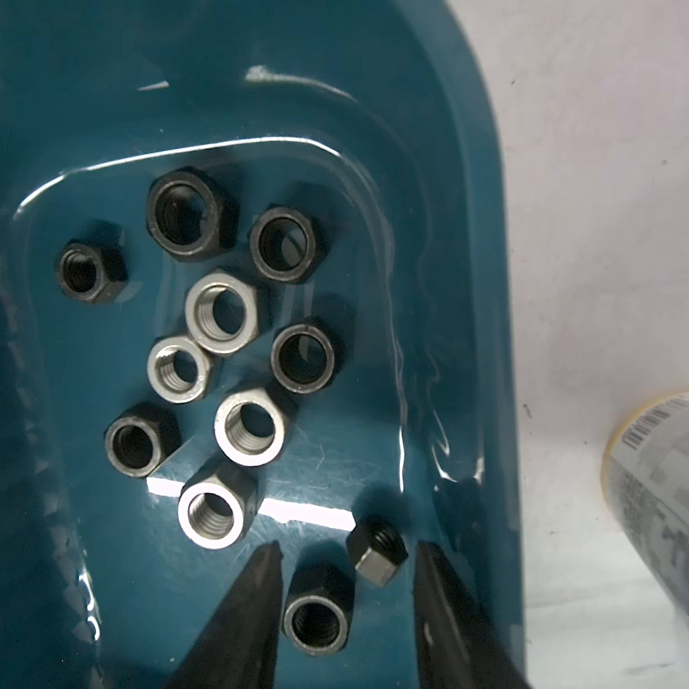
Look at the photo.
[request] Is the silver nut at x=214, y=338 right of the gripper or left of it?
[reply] Left.
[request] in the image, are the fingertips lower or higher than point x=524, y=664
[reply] Higher.
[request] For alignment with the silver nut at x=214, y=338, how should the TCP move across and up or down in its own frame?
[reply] 0.045 meters left and 0.035 meters up.
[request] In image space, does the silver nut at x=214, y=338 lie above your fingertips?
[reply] Yes.
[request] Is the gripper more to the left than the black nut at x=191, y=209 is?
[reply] No.
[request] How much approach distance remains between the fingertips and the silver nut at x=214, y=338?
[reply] ~0.047 meters.
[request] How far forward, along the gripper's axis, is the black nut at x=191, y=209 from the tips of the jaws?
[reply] ~0.061 meters.
